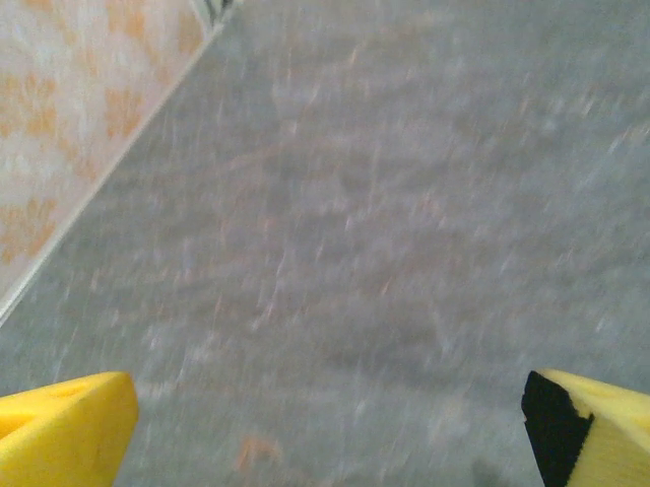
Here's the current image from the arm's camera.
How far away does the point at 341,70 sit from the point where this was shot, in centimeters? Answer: 29.7 cm
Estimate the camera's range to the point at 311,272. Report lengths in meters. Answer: 0.200 m
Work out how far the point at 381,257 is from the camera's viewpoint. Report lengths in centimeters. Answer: 19.7 cm
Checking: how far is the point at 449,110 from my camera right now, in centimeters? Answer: 24.6 cm
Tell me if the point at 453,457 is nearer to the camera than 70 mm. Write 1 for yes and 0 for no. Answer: 0
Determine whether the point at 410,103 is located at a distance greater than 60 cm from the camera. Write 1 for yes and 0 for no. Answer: 0
